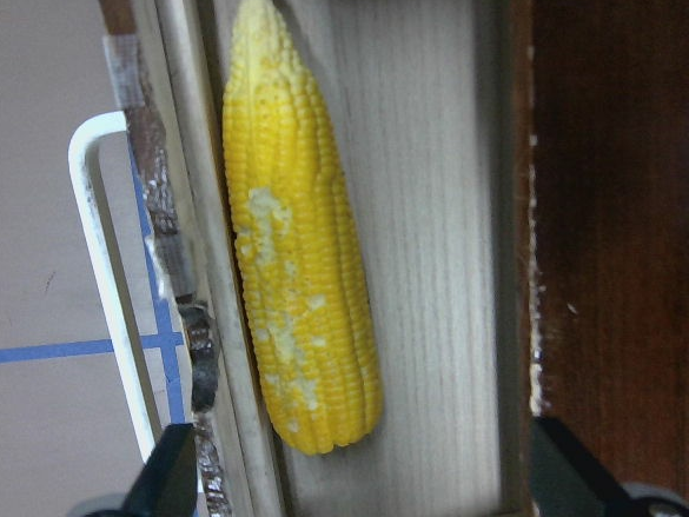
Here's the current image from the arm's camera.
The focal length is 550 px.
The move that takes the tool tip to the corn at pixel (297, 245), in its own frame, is 1.9 cm to the left, 4.9 cm up and 4.7 cm forward.
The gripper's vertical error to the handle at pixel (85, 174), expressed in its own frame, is 7.5 cm up.
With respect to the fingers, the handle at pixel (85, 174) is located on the left.
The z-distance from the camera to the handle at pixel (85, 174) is 20.4 cm.
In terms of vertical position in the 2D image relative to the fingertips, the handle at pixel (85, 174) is further up.
